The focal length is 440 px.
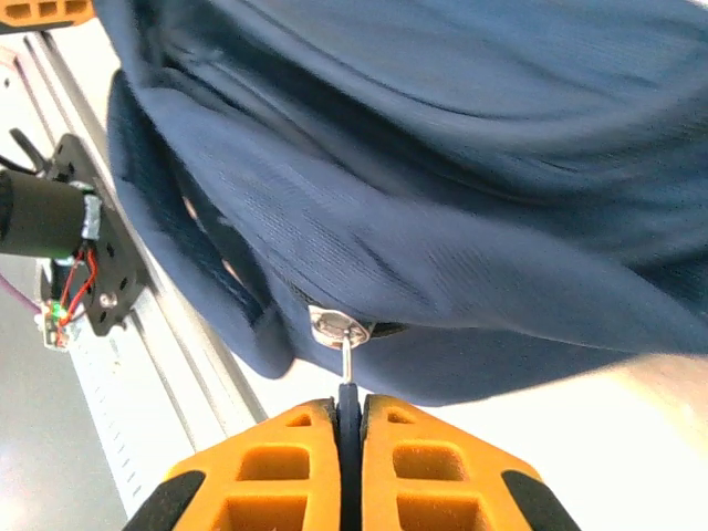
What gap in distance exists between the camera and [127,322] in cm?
32.7

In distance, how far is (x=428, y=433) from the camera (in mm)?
74

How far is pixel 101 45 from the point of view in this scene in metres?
0.402

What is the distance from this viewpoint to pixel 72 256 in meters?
0.348

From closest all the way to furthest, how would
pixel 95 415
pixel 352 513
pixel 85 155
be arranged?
pixel 352 513
pixel 95 415
pixel 85 155

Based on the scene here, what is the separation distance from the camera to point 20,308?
436 mm

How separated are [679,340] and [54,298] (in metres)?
0.442

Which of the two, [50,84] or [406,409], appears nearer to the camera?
[406,409]

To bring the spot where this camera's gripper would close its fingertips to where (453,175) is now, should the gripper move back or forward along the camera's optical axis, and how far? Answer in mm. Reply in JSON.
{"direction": "forward", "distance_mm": 56}

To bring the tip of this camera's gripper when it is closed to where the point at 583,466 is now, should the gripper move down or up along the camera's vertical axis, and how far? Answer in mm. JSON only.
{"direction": "down", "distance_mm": 39}

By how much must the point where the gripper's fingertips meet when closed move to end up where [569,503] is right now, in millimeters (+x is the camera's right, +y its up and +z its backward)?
(78, -53, -63)

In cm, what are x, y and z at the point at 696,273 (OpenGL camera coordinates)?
(10.4, -0.3, -13.0)

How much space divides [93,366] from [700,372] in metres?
0.381

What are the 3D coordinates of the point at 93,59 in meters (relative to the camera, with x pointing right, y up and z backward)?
(-0.244, 0.193, -0.409)

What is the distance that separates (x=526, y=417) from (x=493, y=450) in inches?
4.45

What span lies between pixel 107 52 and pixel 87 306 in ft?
0.768

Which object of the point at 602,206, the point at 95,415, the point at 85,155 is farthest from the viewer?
the point at 85,155

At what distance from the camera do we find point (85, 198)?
346mm

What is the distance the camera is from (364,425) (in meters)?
0.078

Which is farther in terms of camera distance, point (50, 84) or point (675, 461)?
point (50, 84)

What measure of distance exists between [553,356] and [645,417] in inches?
1.60

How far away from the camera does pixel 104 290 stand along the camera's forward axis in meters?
0.331

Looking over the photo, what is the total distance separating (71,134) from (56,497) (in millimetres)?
316

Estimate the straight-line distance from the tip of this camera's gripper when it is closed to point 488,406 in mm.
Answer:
102

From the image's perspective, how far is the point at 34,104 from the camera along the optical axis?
1.552 ft

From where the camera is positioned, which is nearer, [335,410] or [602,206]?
[335,410]

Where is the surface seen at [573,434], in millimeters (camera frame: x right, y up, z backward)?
(81, -63, -158)
